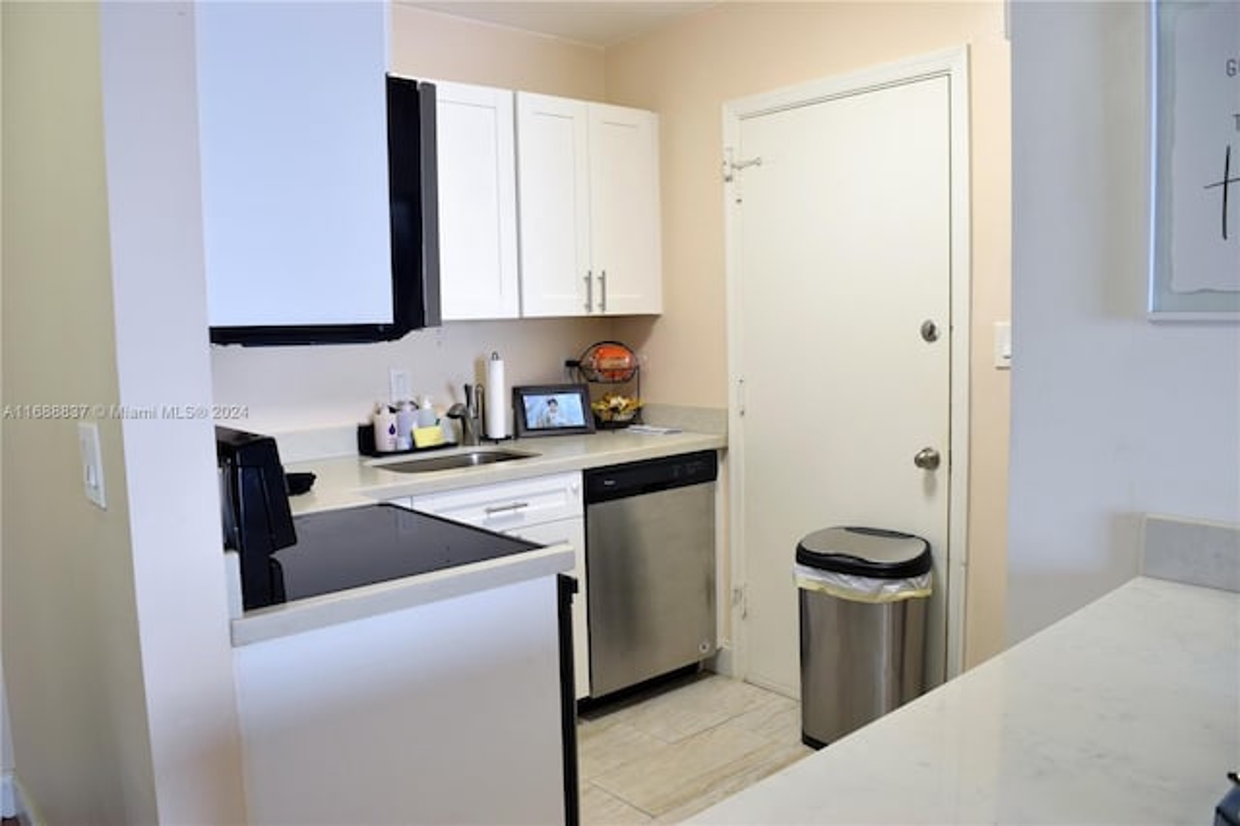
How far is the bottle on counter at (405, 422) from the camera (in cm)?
344.1
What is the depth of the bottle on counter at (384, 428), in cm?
338.3
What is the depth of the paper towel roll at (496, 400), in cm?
362.9
